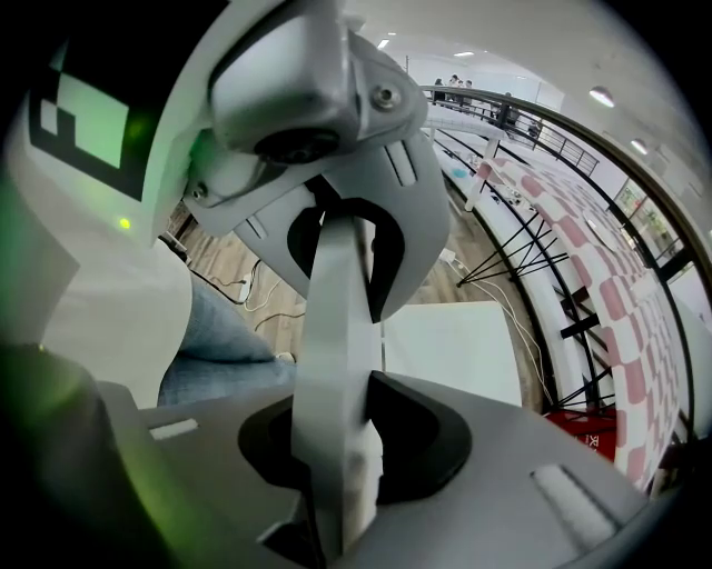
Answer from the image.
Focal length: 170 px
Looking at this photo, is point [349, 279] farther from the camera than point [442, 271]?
no
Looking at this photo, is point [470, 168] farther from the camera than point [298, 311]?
yes
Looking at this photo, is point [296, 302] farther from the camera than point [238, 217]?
yes
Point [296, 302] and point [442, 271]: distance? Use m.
0.940 m
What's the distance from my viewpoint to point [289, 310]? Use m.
0.982 m
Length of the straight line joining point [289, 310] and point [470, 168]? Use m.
2.077 m
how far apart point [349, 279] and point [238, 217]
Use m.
0.072 m
